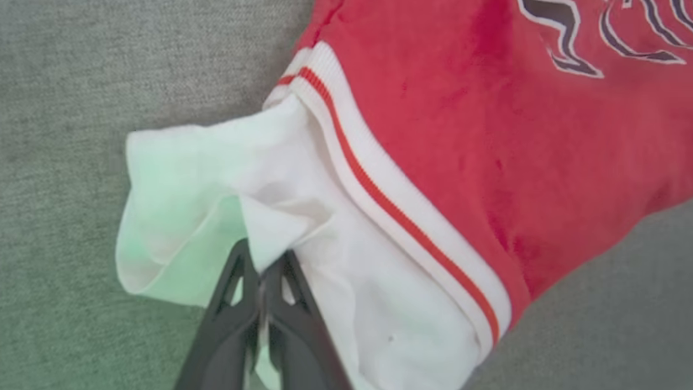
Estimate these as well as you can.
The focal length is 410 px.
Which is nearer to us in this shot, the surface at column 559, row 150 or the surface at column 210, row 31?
Between the surface at column 559, row 150 and the surface at column 210, row 31, the one more in the foreground is the surface at column 210, row 31.

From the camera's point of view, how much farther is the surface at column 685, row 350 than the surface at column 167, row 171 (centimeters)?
The depth gap between the surface at column 167, row 171 and the farther surface at column 685, row 350 is 11.8cm.

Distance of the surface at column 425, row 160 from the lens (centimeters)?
The z-distance from the camera to the surface at column 425, row 160 is 14.1cm.

